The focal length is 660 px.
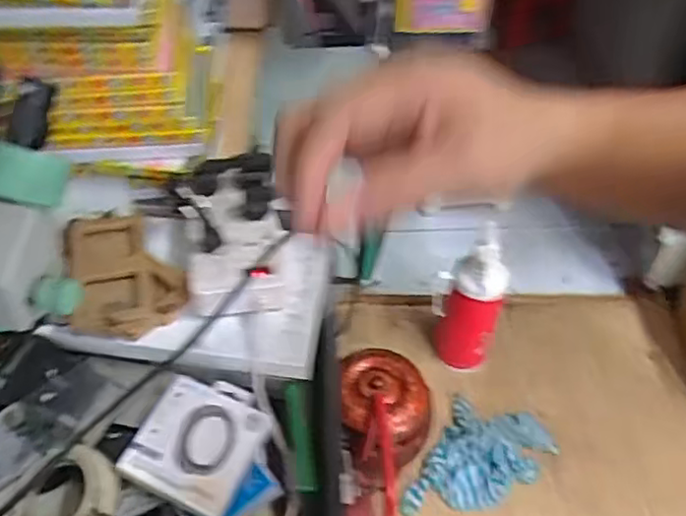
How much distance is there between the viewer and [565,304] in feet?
6.06

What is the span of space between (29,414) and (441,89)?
20.58 inches

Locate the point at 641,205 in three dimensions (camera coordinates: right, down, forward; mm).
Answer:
(181, -32, 412)

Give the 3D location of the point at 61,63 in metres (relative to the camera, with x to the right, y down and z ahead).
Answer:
(-0.326, -0.225, 0.740)

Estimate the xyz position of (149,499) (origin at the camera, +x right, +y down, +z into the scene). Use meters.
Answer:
(-0.179, 0.223, 0.604)

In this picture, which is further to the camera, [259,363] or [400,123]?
[259,363]

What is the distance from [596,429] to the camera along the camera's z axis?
161.3 cm

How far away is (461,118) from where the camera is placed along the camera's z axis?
11.36 inches

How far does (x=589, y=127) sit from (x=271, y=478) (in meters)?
0.43

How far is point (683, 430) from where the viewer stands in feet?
5.16

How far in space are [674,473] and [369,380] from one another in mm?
721

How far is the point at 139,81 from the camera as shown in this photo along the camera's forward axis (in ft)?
2.51

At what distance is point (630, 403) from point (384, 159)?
1.56m

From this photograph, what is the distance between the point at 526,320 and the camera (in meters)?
1.80

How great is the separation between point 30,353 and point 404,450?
876 millimetres

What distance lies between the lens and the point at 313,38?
1141 mm

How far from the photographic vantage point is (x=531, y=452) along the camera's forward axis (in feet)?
5.05

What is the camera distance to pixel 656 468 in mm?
1534

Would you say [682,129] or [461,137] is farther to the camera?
[682,129]

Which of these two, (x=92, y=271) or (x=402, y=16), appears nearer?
(x=92, y=271)

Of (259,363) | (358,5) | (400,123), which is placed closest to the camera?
(400,123)

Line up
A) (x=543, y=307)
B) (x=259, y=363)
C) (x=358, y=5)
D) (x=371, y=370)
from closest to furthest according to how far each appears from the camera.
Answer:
(x=259, y=363)
(x=358, y=5)
(x=371, y=370)
(x=543, y=307)

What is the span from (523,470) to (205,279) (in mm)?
1084
